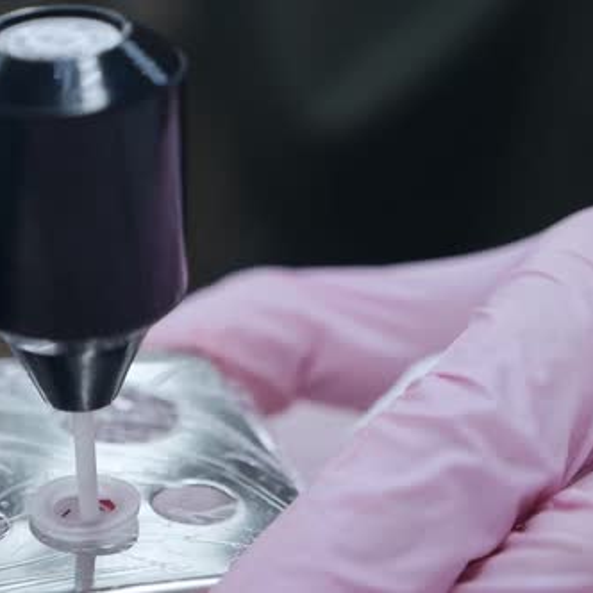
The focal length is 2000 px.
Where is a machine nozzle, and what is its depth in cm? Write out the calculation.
Pixel: (77, 368)
Endpoints: (22, 365), (127, 368)
Size in the image = sqrt((127 - 22)**2 + (368 - 365)**2) = 105 px
Actual size ~ 1.4 cm
Distance = focal length * actual size / size in the image = 2000 * 1.4 / 105 = 26.7 cm
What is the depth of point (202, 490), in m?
0.301
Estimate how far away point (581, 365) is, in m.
0.285
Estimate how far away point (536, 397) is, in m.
0.280
